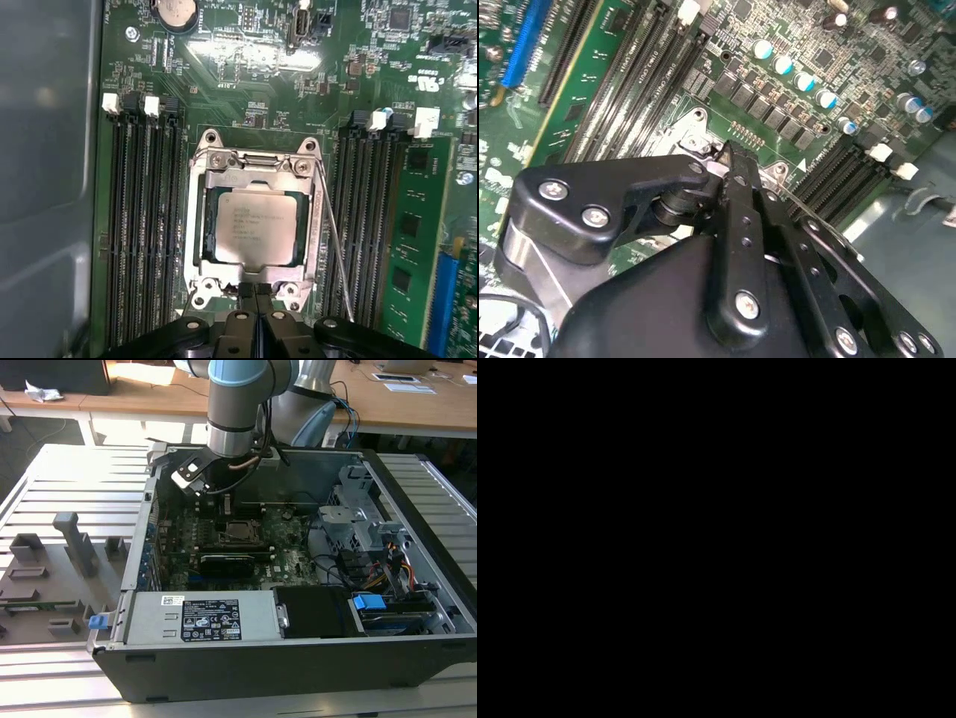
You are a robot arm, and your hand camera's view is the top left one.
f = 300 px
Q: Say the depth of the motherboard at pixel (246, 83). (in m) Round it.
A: 0.16
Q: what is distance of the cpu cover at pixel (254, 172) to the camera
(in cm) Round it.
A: 16
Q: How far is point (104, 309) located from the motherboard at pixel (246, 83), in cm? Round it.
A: 15
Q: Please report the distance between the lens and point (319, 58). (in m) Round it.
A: 0.16
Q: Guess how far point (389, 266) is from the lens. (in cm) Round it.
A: 17
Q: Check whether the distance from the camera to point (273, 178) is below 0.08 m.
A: No.
